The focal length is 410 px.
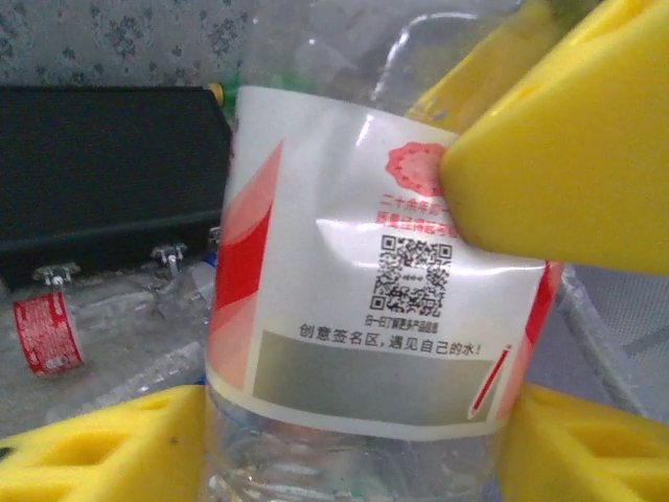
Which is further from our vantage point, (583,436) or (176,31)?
(176,31)

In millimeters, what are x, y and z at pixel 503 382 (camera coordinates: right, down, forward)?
(27, 22, 68)

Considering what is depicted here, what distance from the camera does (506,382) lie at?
6.8cm

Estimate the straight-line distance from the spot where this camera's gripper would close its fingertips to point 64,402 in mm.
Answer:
333

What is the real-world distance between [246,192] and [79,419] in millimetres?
51

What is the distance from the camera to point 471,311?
0.061m

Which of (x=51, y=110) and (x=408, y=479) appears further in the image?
(x=51, y=110)

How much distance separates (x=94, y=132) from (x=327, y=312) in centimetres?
44.2

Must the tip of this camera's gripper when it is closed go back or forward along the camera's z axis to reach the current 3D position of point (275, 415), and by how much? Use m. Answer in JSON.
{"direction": "back", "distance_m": 0.027}

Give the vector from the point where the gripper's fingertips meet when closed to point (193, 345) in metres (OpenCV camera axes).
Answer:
(-0.139, 0.054, 0.293)

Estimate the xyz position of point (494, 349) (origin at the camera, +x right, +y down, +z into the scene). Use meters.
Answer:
(0.024, 0.015, 0.064)

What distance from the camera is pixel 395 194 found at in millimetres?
58

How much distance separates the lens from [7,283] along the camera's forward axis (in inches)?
13.27

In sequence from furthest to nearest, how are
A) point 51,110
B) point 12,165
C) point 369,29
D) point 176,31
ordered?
point 176,31 → point 51,110 → point 12,165 → point 369,29

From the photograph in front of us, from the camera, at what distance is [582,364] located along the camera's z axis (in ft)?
0.551

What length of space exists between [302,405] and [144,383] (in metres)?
0.344

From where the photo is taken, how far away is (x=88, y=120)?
0.411 meters

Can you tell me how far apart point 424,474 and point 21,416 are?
1.199 feet

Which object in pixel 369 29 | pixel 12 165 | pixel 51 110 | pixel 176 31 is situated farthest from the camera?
pixel 176 31

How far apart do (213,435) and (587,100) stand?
77mm

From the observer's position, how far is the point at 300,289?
0.201ft

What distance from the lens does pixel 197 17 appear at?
47.9cm

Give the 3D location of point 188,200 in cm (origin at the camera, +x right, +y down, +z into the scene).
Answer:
(-14.7, -5.0, 39.9)

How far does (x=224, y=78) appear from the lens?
22.35 inches

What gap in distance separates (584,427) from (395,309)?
0.040m

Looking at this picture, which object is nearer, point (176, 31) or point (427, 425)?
point (427, 425)

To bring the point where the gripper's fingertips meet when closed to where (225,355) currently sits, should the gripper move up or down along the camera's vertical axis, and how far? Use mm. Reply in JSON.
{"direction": "up", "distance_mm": 18}
